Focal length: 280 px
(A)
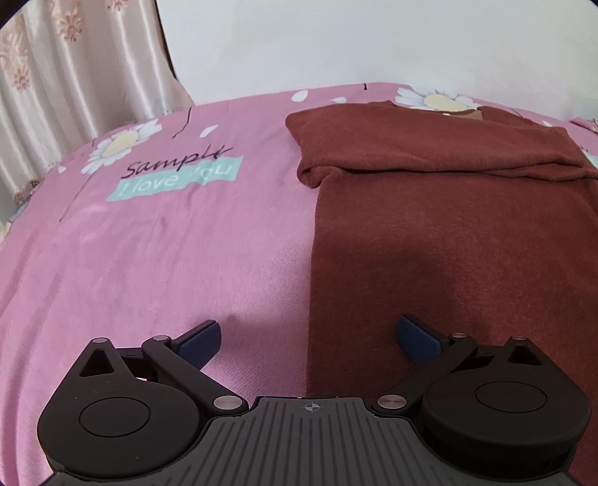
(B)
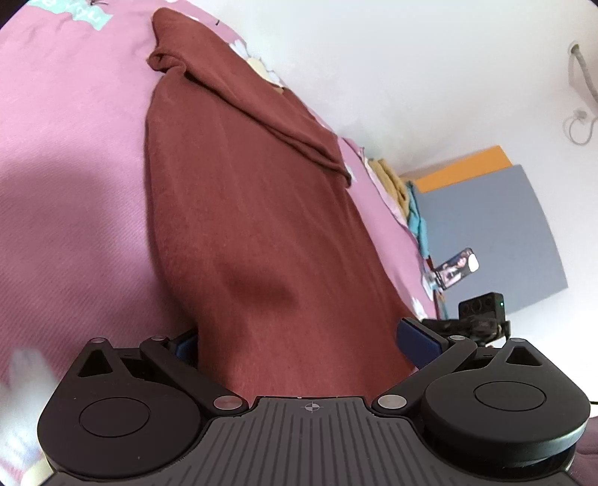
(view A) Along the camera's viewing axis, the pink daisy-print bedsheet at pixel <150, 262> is 21.1 cm out.
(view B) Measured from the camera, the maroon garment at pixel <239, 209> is 21.8 cm away.
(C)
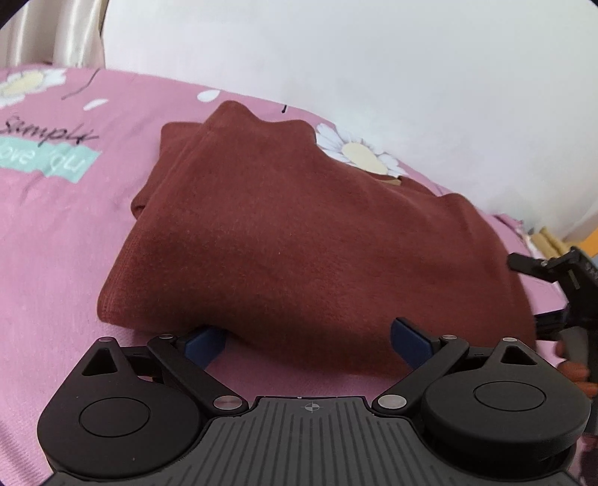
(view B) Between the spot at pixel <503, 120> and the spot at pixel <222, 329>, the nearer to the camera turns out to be the spot at pixel <222, 329>.
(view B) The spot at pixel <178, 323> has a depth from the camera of 13.5 cm.
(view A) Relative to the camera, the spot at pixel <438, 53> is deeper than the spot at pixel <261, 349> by 21.6 cm.
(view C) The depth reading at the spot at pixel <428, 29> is 29.5 cm.
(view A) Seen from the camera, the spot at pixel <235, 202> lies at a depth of 25.3 cm.
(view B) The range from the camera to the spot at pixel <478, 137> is 106.0 cm.
